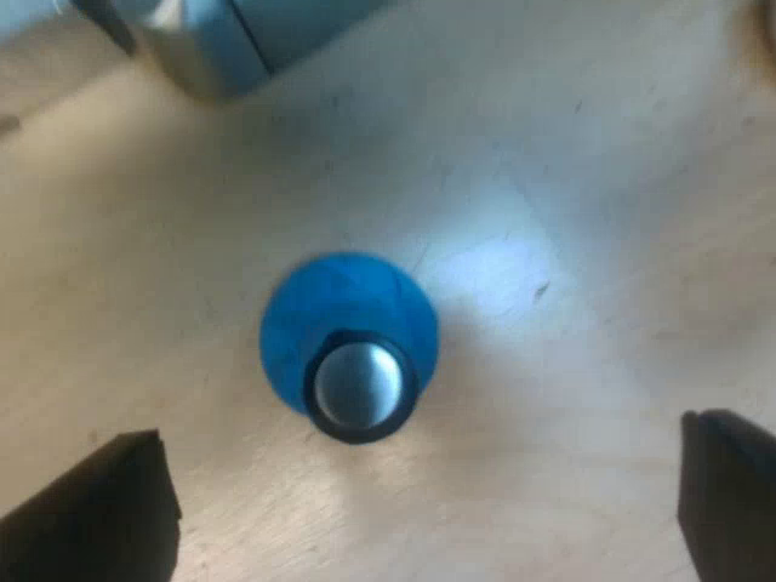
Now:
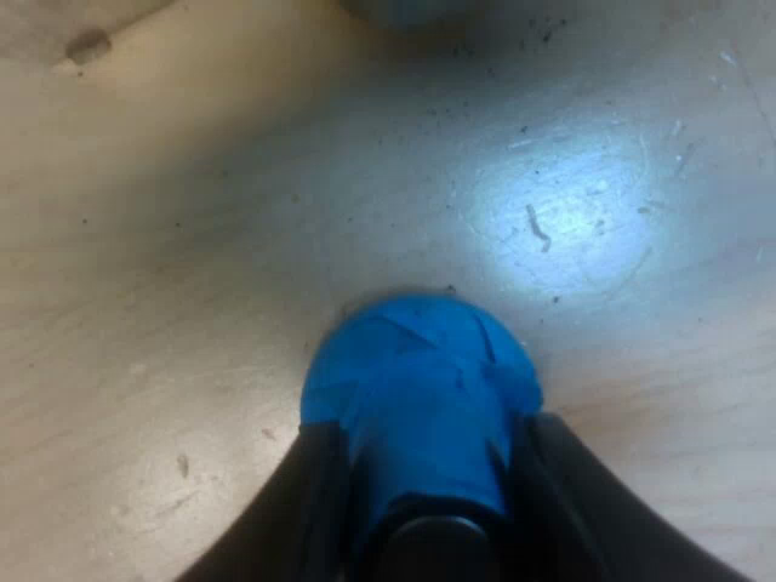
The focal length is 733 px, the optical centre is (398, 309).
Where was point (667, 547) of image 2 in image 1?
on the gripper
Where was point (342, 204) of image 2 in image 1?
[213, 259]
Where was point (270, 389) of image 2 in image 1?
[172, 393]
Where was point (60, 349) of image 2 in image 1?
[20, 377]
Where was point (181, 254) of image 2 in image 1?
[104, 302]
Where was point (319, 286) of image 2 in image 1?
[202, 316]
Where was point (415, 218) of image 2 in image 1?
[264, 265]
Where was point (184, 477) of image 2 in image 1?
hidden
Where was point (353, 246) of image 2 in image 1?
[223, 287]
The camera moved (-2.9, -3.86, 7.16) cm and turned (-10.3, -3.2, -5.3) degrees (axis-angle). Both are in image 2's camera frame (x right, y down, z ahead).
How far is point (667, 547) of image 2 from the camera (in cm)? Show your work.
Match in image 1: it moves with the camera, so can't triangulate
Depth: about 7.8 cm
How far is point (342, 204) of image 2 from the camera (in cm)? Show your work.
Match in image 1: (213, 259)
Lens distortion: small
Corrected for the turn = (213, 259) rotated by (10.3, 3.2, 5.3) degrees = (263, 110)
Disparity in y = 110 - 204 = -94 px
Pixels from centre = 110 - 309 = -199 px
Depth = (focal length * move down - pixels from centre * move ahead) / disparity = (733 * (-3.86) - (-199) * 7.16) / (-94) = (-2829.38 - (-1424.84)) / (-94) = -1404.54 / (-94) = 14.9 cm
